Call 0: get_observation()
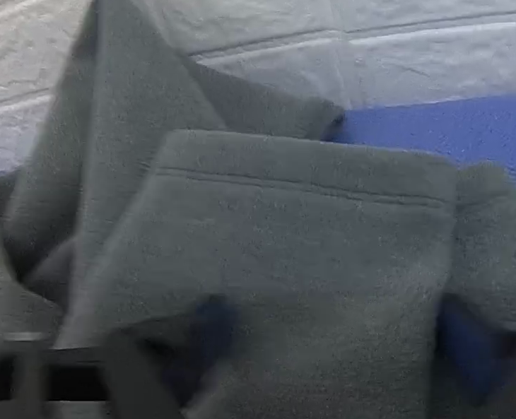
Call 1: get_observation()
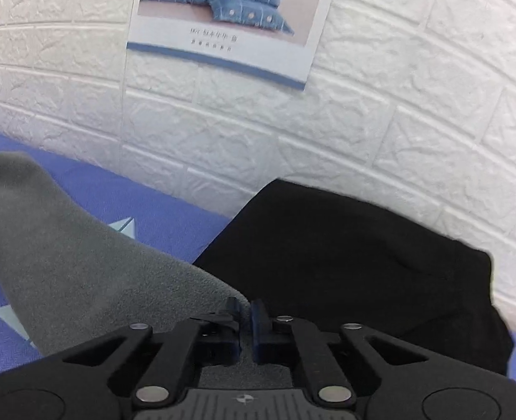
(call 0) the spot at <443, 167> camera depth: 14.1cm
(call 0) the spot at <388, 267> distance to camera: 12.8cm
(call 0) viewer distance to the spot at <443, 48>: 24.0cm
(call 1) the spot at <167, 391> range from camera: 5.4cm
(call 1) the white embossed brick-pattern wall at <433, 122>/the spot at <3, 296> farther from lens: The white embossed brick-pattern wall at <433, 122>
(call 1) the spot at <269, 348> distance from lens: 9.1cm
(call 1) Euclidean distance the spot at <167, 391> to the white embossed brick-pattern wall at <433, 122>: 26.1cm
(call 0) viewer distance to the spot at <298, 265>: 13.4cm
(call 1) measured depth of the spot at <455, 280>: 19.8cm
